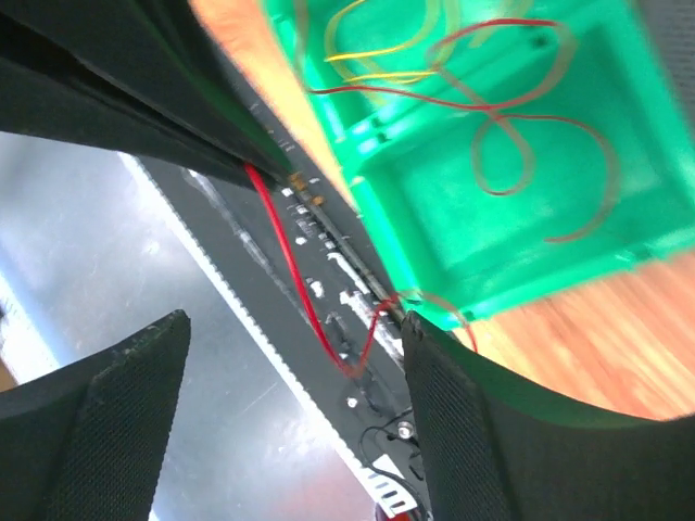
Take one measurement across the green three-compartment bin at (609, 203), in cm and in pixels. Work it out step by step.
Actual span ~ 17.4 cm
Edges: (350, 185), (650, 43)
Span in the image = sqrt((650 - 350)**2 + (185 - 43)**2) = 332 px
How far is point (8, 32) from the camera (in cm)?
7.3
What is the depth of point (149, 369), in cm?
11.1
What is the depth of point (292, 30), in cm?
31.9
